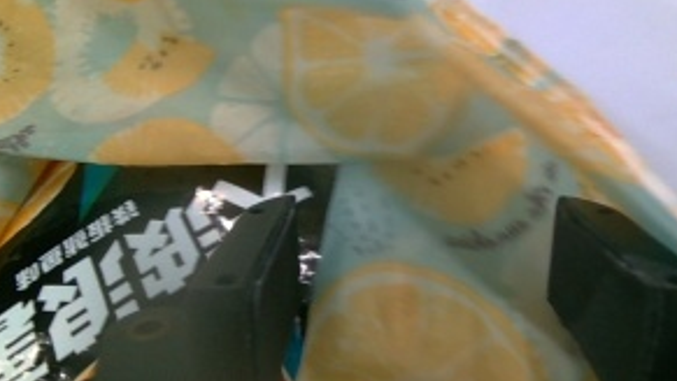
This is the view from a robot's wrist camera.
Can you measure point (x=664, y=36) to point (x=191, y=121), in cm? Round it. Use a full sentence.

The Euclidean distance from point (x=664, y=36) to point (x=191, y=121) measures 21 centimetres.

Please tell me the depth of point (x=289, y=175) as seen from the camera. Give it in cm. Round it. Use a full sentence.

The camera is separated from point (x=289, y=175) by 12 centimetres.

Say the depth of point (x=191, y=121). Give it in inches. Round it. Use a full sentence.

The camera is separated from point (x=191, y=121) by 5 inches.

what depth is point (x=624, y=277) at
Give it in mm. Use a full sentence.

The estimated depth of point (x=624, y=277) from the camera is 72 millimetres.

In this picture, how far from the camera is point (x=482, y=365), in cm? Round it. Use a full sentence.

The camera is separated from point (x=482, y=365) by 10 centimetres.

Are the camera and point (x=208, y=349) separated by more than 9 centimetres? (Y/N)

N

